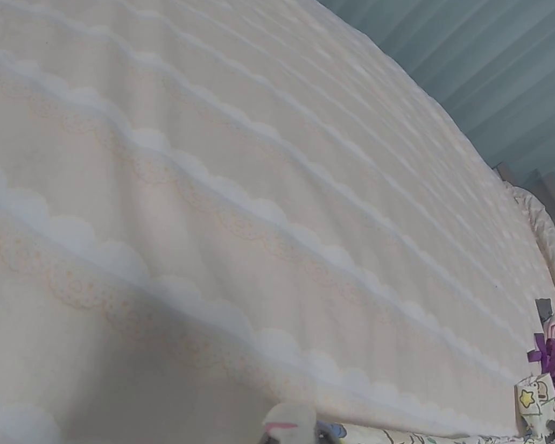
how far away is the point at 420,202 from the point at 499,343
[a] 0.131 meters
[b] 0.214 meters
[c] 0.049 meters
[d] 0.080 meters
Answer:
[b]
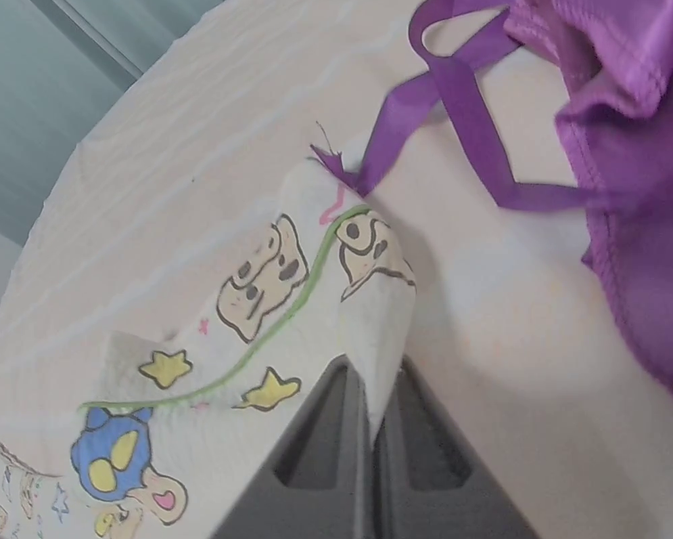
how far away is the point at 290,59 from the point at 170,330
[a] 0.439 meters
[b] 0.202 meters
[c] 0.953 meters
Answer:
[b]
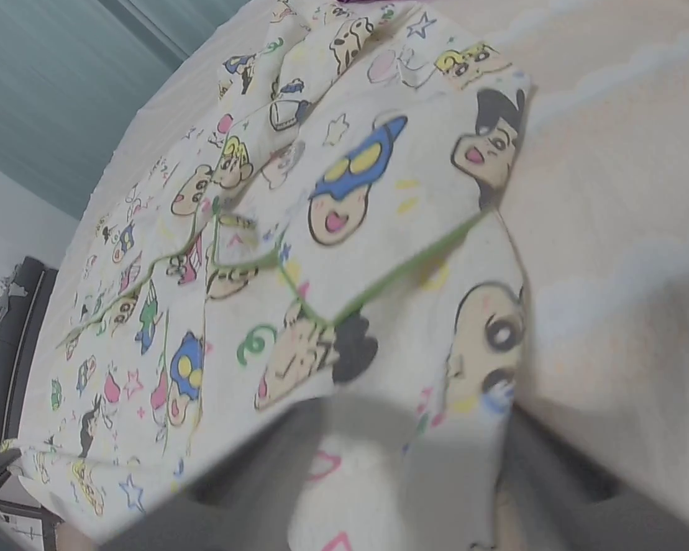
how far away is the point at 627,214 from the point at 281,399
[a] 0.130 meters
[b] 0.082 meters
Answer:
[a]
